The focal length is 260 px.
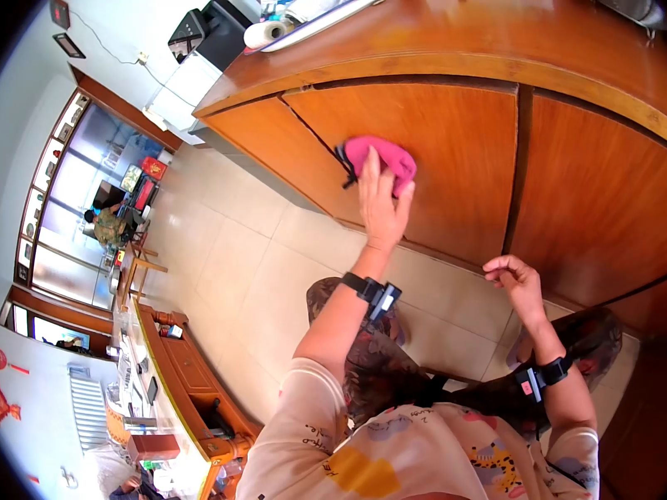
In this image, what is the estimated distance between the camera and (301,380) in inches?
11.85

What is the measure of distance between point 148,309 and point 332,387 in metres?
1.669

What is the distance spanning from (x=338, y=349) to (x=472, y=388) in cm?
27.8

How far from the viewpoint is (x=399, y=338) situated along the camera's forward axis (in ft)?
2.656

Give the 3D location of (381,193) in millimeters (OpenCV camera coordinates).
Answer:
(71, -84, 370)

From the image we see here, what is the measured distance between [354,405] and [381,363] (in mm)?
109

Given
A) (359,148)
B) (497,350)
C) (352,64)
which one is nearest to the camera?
(352,64)

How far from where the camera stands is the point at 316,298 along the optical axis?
536 mm

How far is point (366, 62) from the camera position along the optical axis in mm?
196

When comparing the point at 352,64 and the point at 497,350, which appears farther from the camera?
the point at 497,350

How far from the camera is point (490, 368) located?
0.663 meters

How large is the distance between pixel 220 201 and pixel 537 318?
2.048 meters

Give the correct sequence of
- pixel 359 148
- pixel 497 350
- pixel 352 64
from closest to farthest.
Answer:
pixel 352 64 < pixel 359 148 < pixel 497 350

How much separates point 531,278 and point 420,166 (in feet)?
0.776

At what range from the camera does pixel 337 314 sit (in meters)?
0.383

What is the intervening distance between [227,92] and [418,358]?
3.234 feet

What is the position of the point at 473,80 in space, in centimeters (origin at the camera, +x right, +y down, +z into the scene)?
(12.2, -15.4, 16.7)

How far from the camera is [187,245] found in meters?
2.040

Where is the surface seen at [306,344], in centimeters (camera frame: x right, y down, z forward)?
(-4.3, 14.3, 37.2)

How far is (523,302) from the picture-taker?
282 millimetres

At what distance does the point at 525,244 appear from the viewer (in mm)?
396
